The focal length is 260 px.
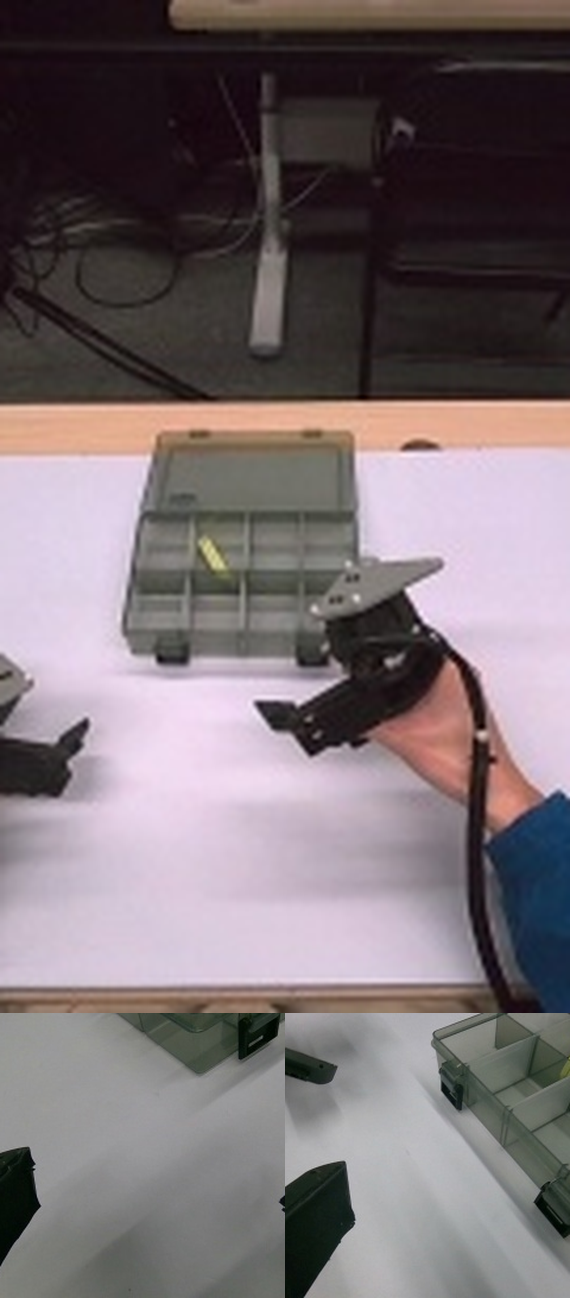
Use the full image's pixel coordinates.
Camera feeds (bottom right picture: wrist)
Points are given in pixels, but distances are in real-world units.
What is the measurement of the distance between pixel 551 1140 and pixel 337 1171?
0.506 feet

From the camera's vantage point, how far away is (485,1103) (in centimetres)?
17.2

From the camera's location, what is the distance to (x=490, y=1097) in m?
0.16

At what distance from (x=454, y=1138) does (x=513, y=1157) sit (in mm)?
47

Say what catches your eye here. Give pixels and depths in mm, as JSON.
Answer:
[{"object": "box", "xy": [558, 1107], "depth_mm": 180}]

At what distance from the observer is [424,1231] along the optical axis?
0.16 metres

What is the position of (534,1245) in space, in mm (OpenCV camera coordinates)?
(63, 53, 146)

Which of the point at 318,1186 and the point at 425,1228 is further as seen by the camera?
the point at 425,1228

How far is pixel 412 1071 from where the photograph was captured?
0.804 feet

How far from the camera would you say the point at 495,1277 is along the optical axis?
141mm

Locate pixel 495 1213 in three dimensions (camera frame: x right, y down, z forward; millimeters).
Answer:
(43, 36, 160)

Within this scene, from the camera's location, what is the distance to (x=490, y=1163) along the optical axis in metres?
0.18

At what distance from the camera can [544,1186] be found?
0.14 m

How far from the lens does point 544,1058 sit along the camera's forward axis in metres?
0.19

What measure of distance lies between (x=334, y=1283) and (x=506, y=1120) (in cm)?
13.9

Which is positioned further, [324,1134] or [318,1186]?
[324,1134]

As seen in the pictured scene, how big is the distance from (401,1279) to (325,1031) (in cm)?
27.8

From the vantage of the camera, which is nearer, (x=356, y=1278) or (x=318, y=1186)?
(x=318, y=1186)
